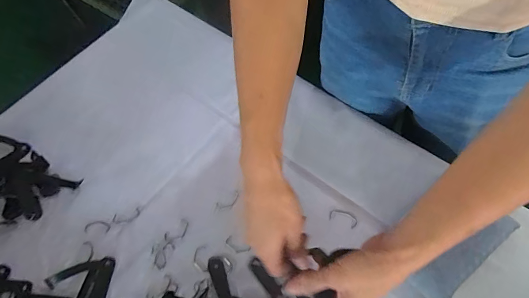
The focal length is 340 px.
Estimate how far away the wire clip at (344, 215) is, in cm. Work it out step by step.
Opposite edges: (329, 212), (357, 223)
Real size ≈ 4.3 cm
Size in the image = √((357 − 329)² + (223 − 212)²) = 30 px
Depth = focal length × real size / size in the image = 340 × 4.3 / 30 = 48.7 cm
